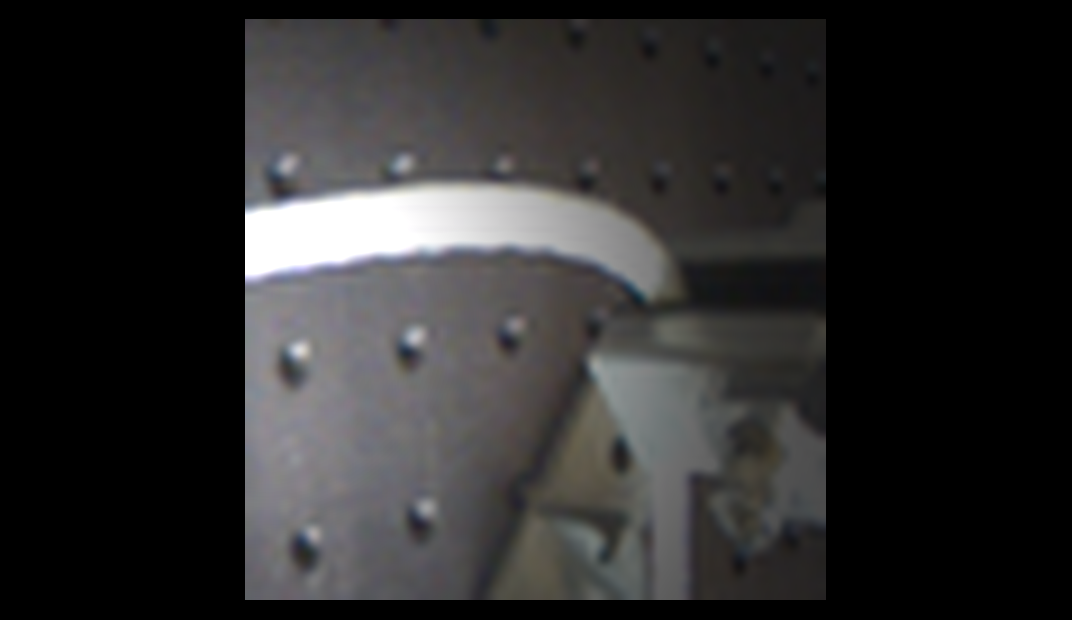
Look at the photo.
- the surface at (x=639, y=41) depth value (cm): 22.1
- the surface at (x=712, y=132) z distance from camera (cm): 23.8
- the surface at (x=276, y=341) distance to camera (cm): 15.7
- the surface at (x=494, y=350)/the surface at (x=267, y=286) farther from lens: surface at (x=494, y=350)
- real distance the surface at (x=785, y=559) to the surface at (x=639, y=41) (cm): 11.2
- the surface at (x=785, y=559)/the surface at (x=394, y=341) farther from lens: surface at (x=785, y=559)
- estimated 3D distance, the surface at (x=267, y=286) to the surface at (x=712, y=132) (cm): 12.5
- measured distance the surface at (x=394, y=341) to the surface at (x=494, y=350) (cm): 2.3
